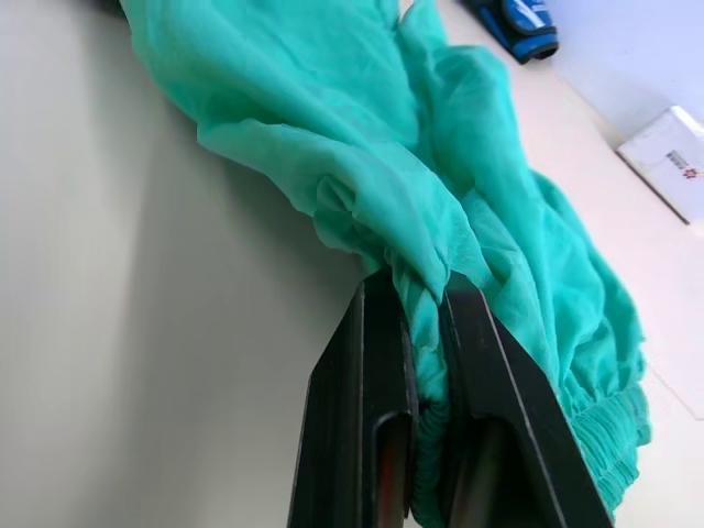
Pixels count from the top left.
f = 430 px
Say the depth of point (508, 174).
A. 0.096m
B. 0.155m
B
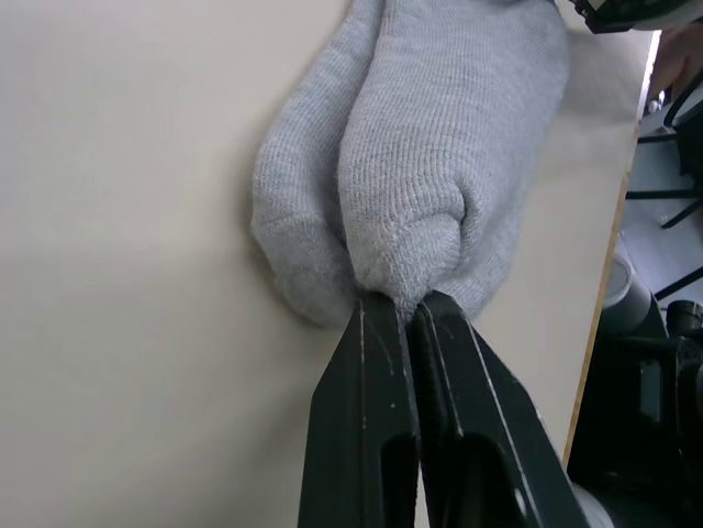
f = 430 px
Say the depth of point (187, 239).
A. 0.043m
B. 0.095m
B
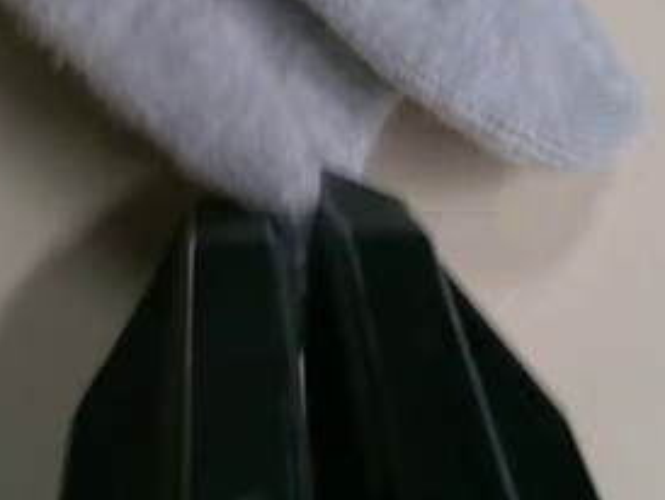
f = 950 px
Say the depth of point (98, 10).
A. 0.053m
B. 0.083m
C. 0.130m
B
